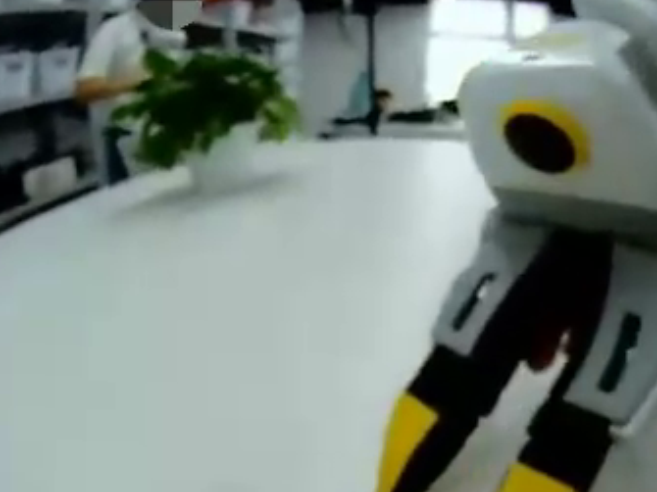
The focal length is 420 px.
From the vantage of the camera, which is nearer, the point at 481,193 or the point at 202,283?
the point at 202,283

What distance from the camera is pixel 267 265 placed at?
15.39 inches

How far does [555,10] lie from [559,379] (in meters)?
5.383

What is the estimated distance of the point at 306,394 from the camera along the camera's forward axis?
0.209 m

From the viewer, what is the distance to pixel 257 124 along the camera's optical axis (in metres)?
0.768

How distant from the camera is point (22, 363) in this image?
254 millimetres

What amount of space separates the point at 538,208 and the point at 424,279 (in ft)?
0.700

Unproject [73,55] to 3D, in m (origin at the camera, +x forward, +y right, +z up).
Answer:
(1.810, -1.387, 1.124)

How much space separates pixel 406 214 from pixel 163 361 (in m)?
0.381

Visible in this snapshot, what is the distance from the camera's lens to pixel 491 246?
0.516 ft

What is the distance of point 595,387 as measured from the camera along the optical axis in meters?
0.097

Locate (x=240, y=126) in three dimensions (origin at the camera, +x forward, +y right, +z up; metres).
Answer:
(0.742, -0.163, 0.226)

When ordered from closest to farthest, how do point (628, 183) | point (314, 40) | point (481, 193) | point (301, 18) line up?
point (628, 183)
point (481, 193)
point (301, 18)
point (314, 40)

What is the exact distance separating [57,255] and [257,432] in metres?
0.503

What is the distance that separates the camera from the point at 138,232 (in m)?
0.568

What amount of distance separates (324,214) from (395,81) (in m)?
4.680

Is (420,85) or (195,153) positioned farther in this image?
(420,85)

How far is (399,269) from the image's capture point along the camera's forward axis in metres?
0.364

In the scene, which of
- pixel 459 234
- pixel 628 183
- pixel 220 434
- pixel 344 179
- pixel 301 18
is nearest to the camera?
pixel 628 183

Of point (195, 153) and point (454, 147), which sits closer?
point (195, 153)

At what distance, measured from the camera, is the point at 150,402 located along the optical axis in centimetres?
20.7

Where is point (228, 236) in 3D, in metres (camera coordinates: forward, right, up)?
(0.495, -0.120, 0.015)

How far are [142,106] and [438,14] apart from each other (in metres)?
4.778
